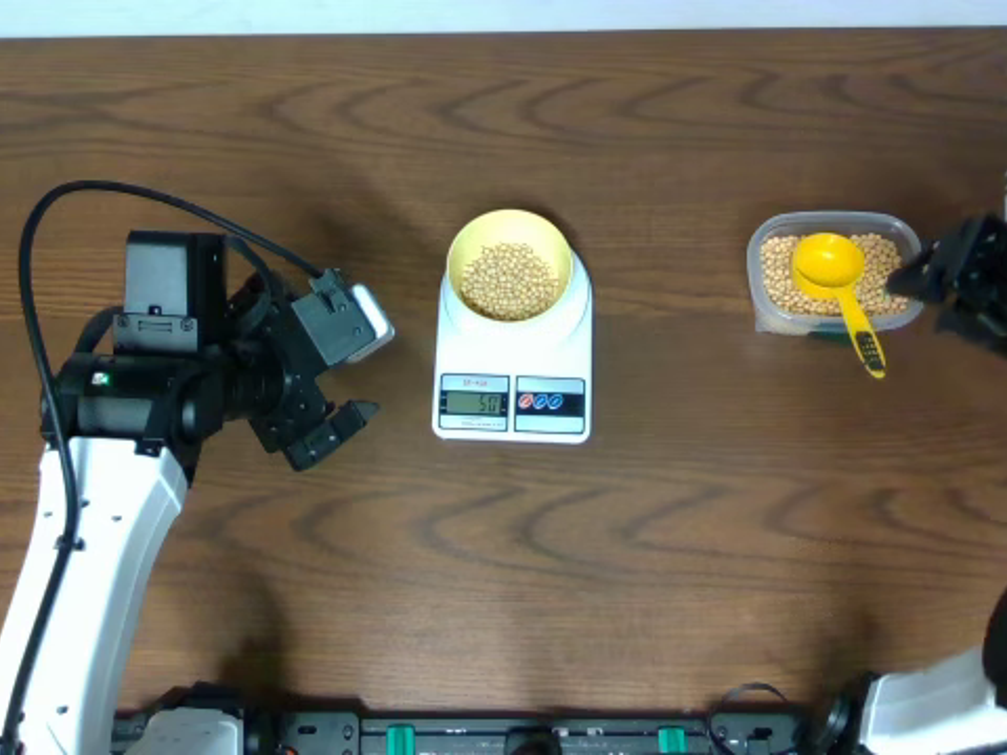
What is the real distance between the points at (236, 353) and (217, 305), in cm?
4.9
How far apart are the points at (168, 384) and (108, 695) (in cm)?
15.7
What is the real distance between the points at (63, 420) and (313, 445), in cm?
21.9
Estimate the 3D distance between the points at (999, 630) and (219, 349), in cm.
47.4
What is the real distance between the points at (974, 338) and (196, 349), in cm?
58.3
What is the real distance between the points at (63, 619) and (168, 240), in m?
0.223
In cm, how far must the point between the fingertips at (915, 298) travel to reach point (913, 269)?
3.8
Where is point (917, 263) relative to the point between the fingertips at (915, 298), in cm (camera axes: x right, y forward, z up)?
-1.5, -3.4, 2.5
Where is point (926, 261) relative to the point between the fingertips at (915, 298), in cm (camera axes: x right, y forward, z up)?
-1.1, -3.9, 2.6
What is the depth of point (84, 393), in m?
0.507
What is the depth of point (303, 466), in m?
0.697
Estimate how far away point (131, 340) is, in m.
0.563
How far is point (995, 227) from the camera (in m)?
0.686
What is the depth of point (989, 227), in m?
0.684
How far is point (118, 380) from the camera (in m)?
0.512
